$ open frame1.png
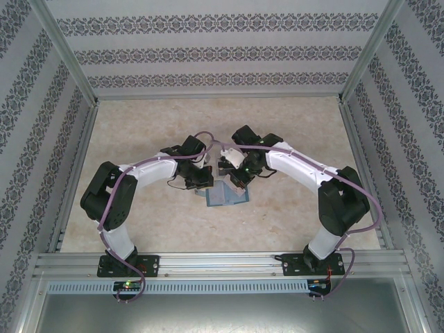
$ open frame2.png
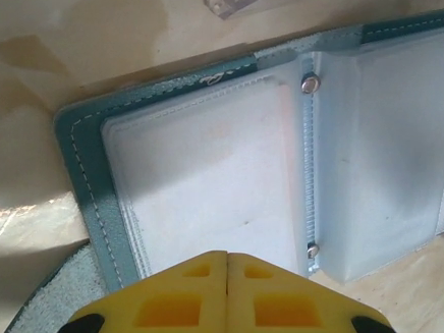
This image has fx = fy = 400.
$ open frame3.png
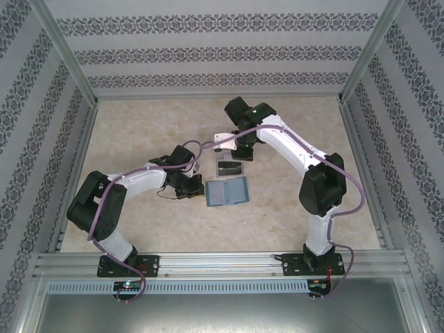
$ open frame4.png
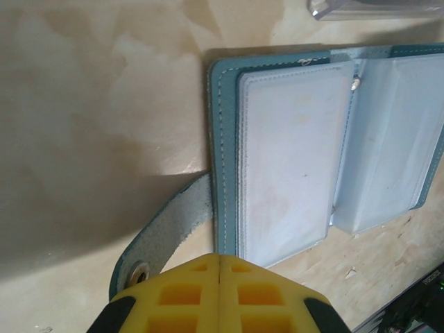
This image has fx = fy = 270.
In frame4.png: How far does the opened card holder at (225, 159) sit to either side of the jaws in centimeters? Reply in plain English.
About 0.2cm to the right, I think.
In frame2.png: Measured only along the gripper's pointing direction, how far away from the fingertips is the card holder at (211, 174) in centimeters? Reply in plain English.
2.9cm in the pointing direction.
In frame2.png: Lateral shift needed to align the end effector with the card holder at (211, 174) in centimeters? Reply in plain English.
Probably 0.5cm to the left.
